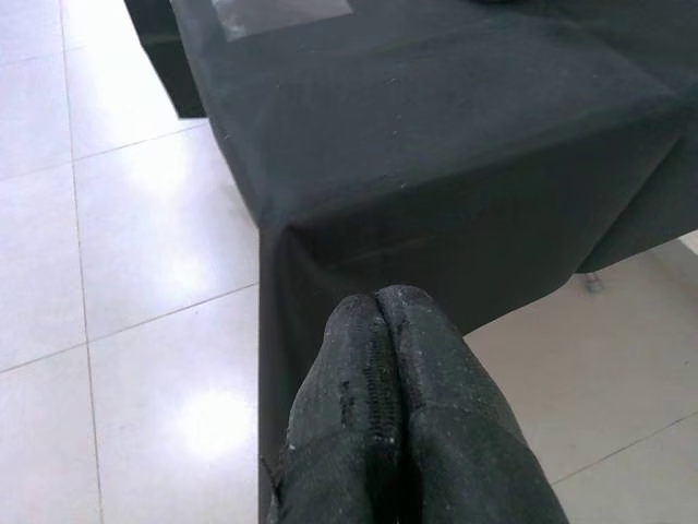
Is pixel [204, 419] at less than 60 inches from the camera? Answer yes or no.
yes
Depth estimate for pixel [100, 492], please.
About 28.9 inches from the camera.
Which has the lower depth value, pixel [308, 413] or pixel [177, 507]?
pixel [308, 413]
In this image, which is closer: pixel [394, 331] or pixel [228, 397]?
That would be pixel [394, 331].
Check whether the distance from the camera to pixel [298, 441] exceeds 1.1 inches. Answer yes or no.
yes
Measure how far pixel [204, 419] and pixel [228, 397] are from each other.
Estimated: 2.1 inches.
